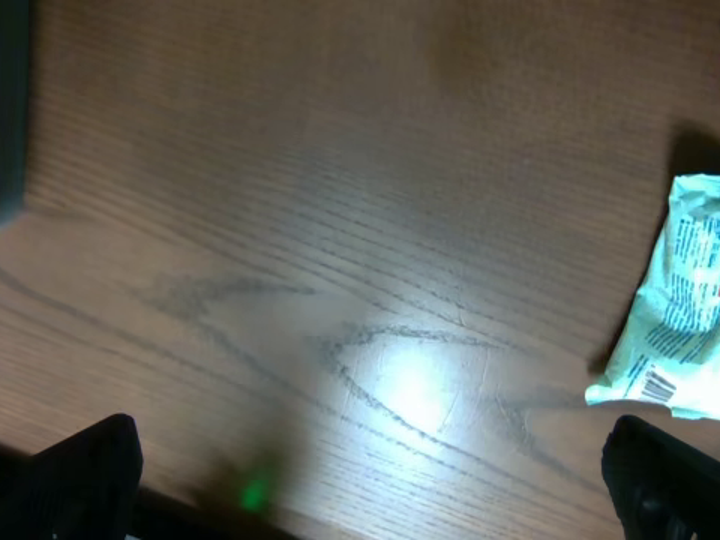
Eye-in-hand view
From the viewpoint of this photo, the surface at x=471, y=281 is 26 cm away.
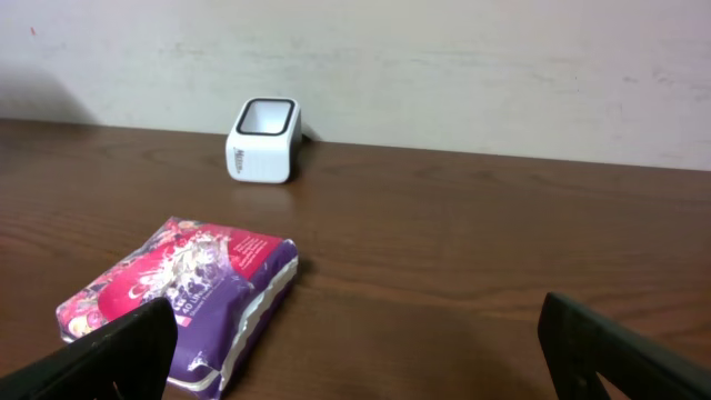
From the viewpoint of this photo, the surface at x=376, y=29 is 52 cm away.
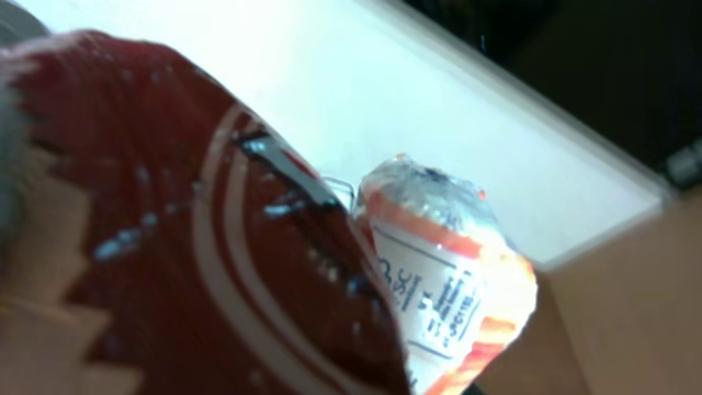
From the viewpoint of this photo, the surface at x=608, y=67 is 68 cm away.
